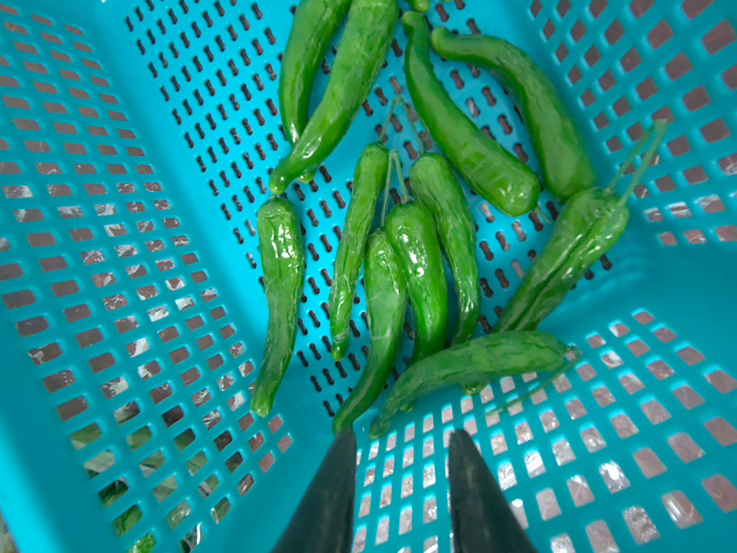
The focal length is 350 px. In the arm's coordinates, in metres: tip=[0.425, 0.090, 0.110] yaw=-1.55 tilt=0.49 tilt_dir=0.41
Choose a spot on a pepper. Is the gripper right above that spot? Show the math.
Pepper: pixel (493, 172)
Spot straight below the gripper: (431, 366)
Offset right in the picture ≈ 0.027 m
Offset up in the picture ≈ 0.081 m
Picture right, in the arm's axes = (cos(yaw), sin(yaw)) = (cos(-1.55), sin(-1.55)) = (0.021, -1.000)
Picture up, in the arm's axes = (-sin(yaw), cos(yaw)) = (1.000, 0.021)
Move = offset right * picture right + offset up * picture up = 0.027 * (0.021, -1.000) + 0.081 * (1.000, 0.021) = (0.082, -0.025) m
New position = tip + move = (0.425, 0.090) + (0.082, -0.025) = (0.507, 0.065) m
Length of the move = sqrt(0.082^2 + (-0.025)^2) = 0.086 m
Lined up (within 0.02 m)? 0.086 >= 0.02, so no
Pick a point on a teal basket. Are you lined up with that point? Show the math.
Teal basket: pixel (718, 440)
Spot straight below the gripper: (431, 366)
Offset right in the picture ≈ 0.085 m
Offset up in the picture ≈ 0.001 m
Picture right, in the arm's axes = (cos(yaw), sin(yaw)) = (cos(-1.55), sin(-1.55)) = (0.021, -1.000)
Picture up, in the arm's axes = (-sin(yaw), cos(yaw)) = (1.000, 0.021)
Move = offset right * picture right + offset up * picture up = 0.085 * (0.021, -1.000) + 0.001 * (1.000, 0.021) = (0.003, -0.085) m
New position = tip + move = (0.425, 0.090) + (0.003, -0.085) = (0.428, 0.005) m
Length of the move = sqrt(0.003^2 + (-0.085)^2) = 0.085 m
Lined up (within 0.02 m)? 0.085 >= 0.02, so no
